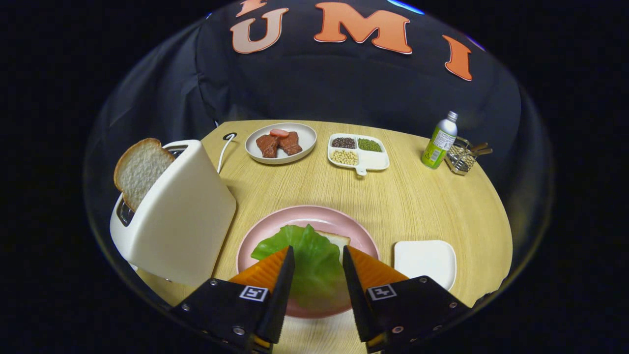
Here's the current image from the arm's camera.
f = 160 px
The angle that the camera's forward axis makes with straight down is 43°.
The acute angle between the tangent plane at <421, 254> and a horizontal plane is 1°.
